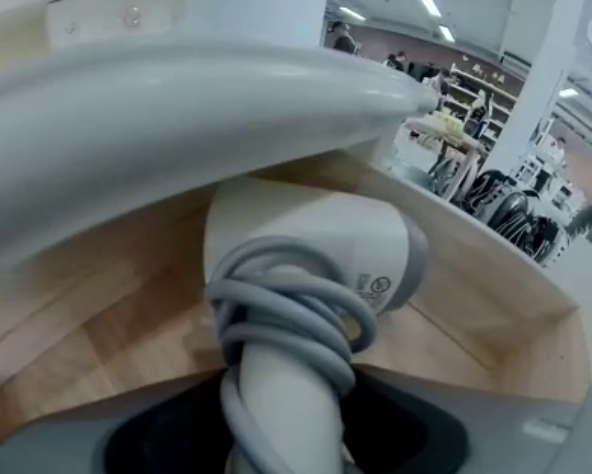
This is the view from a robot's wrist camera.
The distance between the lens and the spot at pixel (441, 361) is 0.138 m.
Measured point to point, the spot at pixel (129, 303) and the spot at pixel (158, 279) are 0.026 m apart.
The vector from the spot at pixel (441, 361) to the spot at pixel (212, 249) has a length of 0.170 m.
